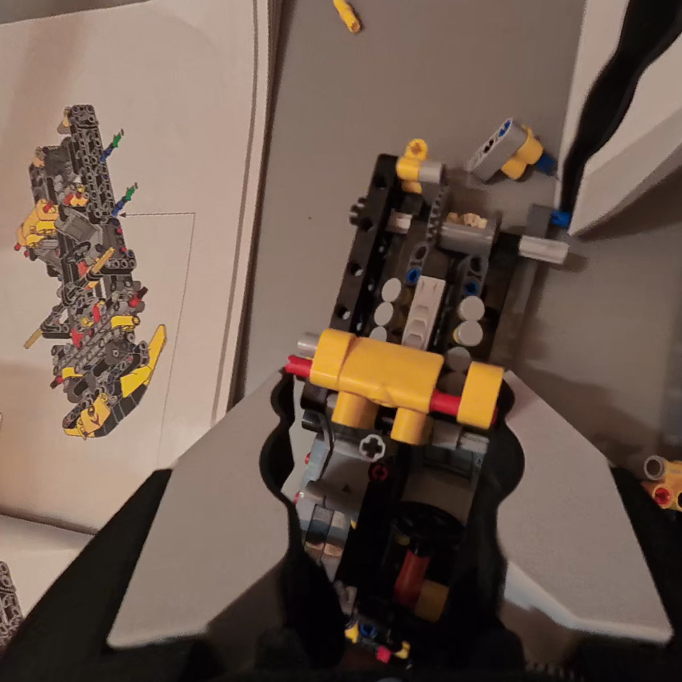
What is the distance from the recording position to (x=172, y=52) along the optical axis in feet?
0.800

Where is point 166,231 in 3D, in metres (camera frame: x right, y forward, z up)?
(-0.078, 0.224, 0.047)

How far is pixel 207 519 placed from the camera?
0.256 ft

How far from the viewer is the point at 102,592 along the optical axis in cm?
6.6

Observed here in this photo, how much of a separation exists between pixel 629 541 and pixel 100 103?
0.293 metres

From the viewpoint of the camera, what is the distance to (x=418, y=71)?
19.7cm

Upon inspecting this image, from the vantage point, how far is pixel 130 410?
0.207m

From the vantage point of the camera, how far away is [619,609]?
53mm

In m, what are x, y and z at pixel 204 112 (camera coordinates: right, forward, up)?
(-0.060, 0.230, 0.102)

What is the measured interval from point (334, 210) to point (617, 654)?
18.2cm

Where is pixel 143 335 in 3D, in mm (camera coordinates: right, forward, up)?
(-88, 214, -1)

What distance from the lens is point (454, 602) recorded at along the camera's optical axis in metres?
0.113

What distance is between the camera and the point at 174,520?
0.257ft

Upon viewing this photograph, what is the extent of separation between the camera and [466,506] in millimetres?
142
